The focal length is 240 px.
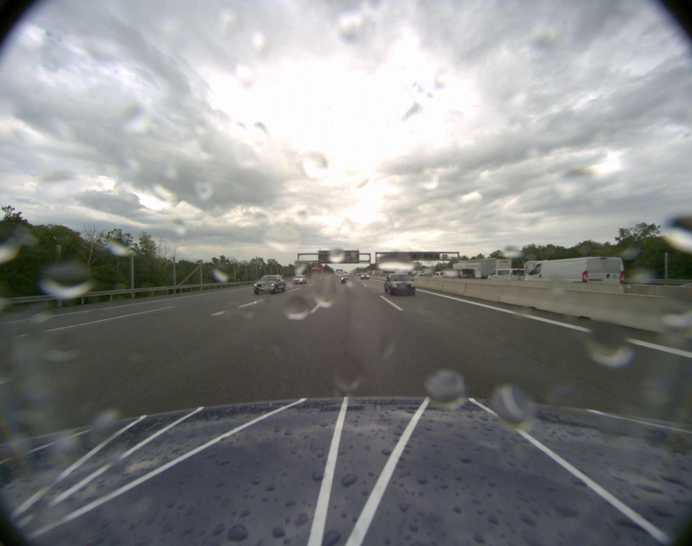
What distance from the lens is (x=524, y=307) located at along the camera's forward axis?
30.7 feet

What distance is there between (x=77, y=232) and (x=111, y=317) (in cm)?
7350

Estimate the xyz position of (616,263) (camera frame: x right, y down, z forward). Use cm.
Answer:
(1391, -64, 1255)

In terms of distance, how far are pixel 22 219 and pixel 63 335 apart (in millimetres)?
49513

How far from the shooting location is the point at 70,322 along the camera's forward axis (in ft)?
32.0

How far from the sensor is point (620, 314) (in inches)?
245

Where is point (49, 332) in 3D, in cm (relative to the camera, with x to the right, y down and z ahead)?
(-968, 186, 789)

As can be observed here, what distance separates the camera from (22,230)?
1391 inches

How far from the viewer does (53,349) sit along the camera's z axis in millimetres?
5939

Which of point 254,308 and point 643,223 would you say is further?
point 643,223

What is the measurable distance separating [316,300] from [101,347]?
9.82 metres

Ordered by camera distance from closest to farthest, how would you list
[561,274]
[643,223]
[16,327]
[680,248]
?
[16,327], [561,274], [680,248], [643,223]

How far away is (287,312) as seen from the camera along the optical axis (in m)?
10.5

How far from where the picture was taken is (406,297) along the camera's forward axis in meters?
14.6

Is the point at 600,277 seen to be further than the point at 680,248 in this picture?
No

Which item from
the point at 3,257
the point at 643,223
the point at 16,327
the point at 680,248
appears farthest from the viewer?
the point at 643,223

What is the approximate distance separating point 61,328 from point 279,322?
7876 mm

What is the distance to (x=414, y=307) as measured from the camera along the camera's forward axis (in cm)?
1055

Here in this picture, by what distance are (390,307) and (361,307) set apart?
1305mm

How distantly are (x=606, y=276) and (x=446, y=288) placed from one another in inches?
312

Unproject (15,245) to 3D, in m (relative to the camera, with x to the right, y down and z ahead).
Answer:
(-46.56, -4.30, 34.07)

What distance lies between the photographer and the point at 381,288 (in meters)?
21.7

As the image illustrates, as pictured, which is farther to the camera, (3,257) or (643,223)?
(643,223)
